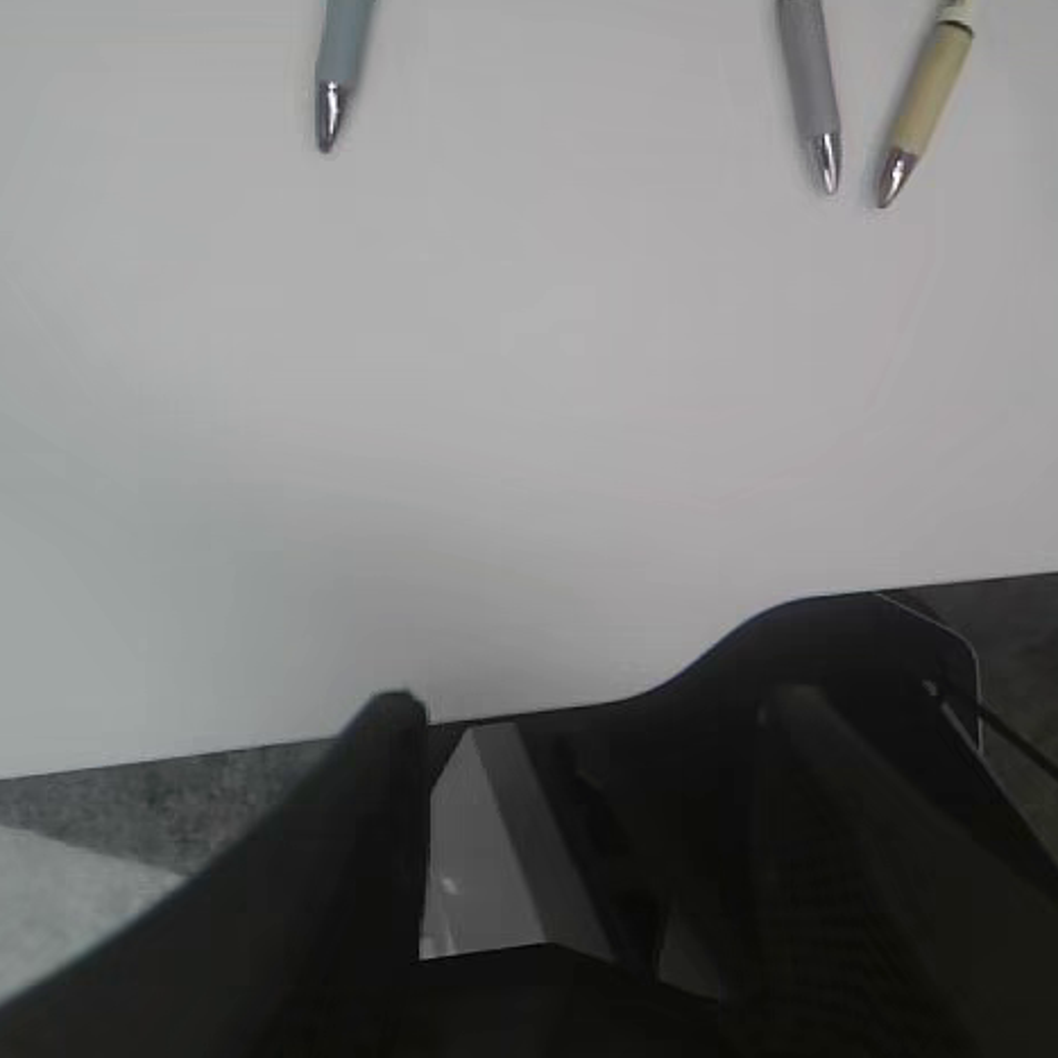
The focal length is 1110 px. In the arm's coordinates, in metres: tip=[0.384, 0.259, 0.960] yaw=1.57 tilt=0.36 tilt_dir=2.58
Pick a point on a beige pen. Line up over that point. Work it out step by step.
Beige pen: at (939, 71)
Going straight down, the gripper lands at: (449, 546)
Offset right in the image: about 0.138 m
Offset up in the image: about 0.135 m
Image right, in the arm's axes = (cos(yaw), sin(yaw)) = (cos(1.57), sin(1.57)) = (0.001, 1.000)
Image up, in the arm's axes = (-sin(yaw), cos(yaw)) = (-1.000, 0.001)
Move = offset right * image right + offset up * image up = 0.138 * (0.001, 1.000) + 0.135 * (-1.000, 0.001) = (-0.135, 0.138) m
Target = tip + move = (0.384, 0.259) + (-0.135, 0.138) = (0.249, 0.397) m
Length of the move = sqrt((-0.135)^2 + 0.138^2) = 0.193 m
Lined up before moving (within 0.02 m)? 0.193 >= 0.02, so no
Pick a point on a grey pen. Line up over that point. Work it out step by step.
Grey pen: at (816, 78)
Going straight down, the gripper lands at: (449, 546)
Offset right in the image: about 0.102 m
Offset up in the image: about 0.131 m
Image right, in the arm's axes = (cos(yaw), sin(yaw)) = (cos(1.57), sin(1.57)) = (0.001, 1.000)
Image up, in the arm's axes = (-sin(yaw), cos(yaw)) = (-1.000, 0.001)
Move = offset right * image right + offset up * image up = 0.102 * (0.001, 1.000) + 0.131 * (-1.000, 0.001) = (-0.131, 0.102) m
Target = tip + move = (0.384, 0.259) + (-0.131, 0.102) = (0.253, 0.361) m
Length of the move = sqrt((-0.131)^2 + 0.102^2) = 0.166 m
Lined up before moving (within 0.02 m)? 0.166 >= 0.02, so no
